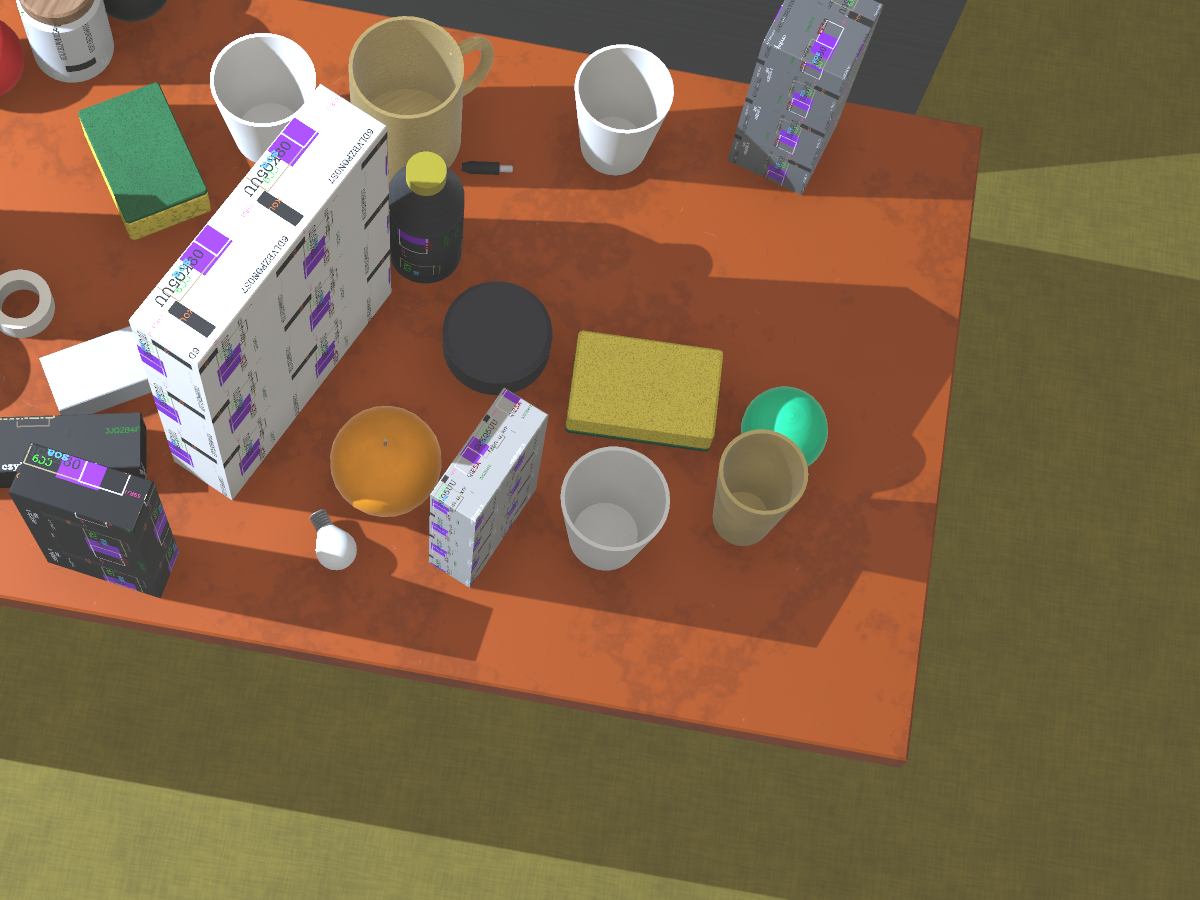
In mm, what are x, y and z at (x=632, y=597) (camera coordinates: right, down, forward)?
(25, 112, 1676)

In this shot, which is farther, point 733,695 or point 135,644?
point 135,644

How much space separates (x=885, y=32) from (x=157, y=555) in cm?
98.7

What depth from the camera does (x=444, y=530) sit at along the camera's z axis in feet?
5.152

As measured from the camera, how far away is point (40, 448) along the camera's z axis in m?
1.498

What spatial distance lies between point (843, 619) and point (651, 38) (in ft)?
2.706

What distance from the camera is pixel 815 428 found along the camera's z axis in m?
1.669

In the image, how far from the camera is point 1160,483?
2399 millimetres

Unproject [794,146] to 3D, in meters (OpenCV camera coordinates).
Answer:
(0.153, -0.239, 1.732)

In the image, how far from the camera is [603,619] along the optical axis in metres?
1.669

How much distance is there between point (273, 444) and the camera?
1.688 meters

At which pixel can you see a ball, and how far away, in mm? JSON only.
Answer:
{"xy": [789, 419], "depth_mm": 1662}

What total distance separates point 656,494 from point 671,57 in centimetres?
81.3

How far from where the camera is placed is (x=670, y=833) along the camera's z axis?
7.325 ft

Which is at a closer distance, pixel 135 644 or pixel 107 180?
pixel 107 180

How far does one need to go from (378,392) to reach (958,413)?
89.3 cm

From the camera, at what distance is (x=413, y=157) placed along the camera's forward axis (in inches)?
63.87

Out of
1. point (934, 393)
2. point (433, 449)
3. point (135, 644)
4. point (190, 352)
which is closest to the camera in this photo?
point (190, 352)

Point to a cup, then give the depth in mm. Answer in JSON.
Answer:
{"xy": [613, 506], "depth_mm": 1694}
